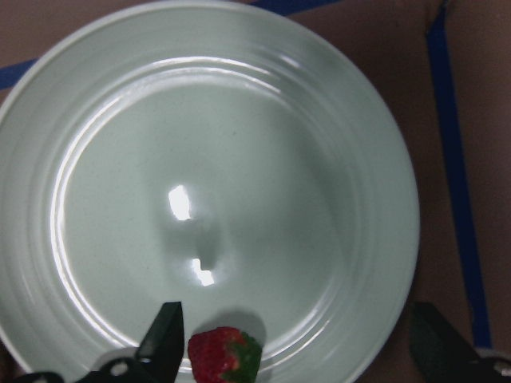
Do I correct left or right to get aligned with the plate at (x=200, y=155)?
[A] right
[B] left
B
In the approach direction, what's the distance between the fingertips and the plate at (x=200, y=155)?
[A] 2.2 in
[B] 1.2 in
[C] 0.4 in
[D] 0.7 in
B
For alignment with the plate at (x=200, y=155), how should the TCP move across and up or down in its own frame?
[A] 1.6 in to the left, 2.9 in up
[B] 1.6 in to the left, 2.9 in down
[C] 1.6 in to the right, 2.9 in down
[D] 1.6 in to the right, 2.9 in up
A
